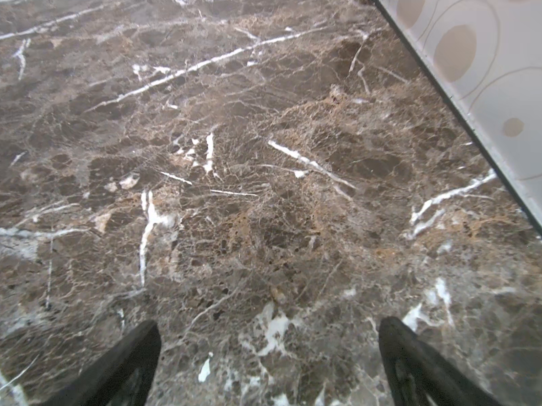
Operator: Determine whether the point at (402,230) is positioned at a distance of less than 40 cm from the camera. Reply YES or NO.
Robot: YES.
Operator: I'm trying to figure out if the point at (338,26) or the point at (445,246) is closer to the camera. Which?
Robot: The point at (445,246).
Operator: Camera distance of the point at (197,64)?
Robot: 24.8 cm.
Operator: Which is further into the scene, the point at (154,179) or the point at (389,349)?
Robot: The point at (154,179).
